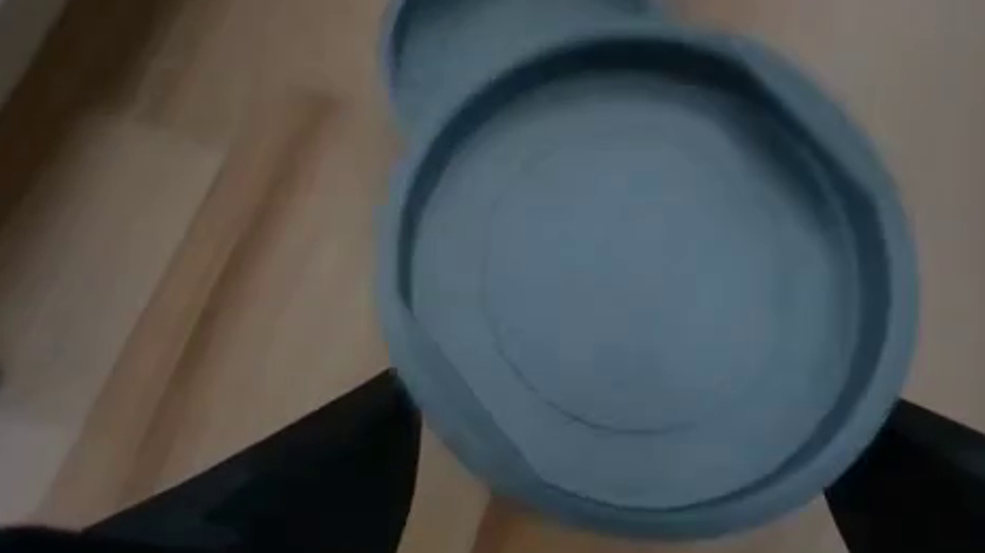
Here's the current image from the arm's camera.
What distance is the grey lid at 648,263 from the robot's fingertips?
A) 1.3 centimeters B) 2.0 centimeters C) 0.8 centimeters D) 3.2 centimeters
D
